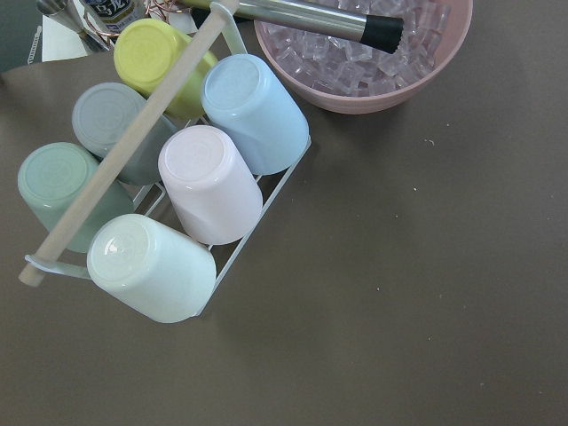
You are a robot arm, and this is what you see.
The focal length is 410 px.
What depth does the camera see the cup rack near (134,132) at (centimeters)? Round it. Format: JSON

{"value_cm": 29}

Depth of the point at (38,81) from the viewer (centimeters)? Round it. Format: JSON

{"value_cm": 52}

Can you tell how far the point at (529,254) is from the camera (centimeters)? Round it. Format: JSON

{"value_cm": 40}

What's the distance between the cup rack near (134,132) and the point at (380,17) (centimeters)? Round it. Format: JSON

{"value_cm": 24}

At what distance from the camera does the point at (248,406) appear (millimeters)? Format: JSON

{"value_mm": 403}

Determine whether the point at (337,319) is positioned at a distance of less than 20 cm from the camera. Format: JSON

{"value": false}

